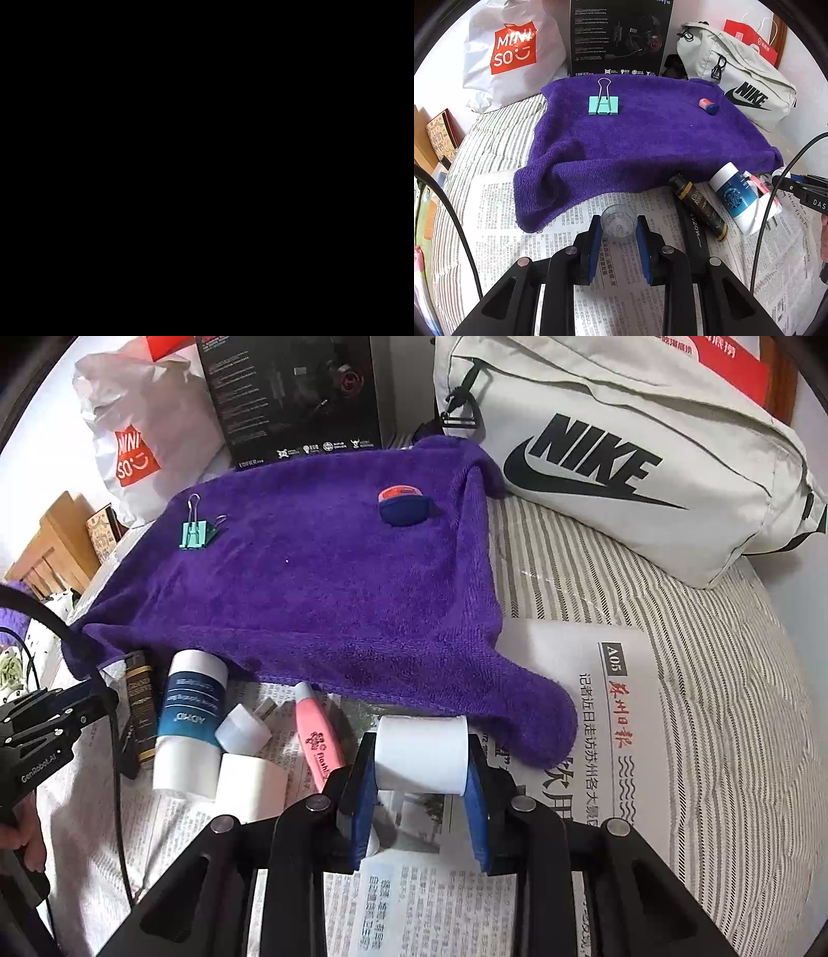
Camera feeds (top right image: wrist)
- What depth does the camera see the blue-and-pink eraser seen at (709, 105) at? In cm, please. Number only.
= 24.3
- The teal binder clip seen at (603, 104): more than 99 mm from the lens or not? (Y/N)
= Y
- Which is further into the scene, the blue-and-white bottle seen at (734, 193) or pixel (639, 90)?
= pixel (639, 90)
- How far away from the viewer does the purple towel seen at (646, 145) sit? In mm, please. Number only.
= 197
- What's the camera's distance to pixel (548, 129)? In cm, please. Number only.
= 14.9
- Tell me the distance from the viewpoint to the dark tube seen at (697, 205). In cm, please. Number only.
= 13.2
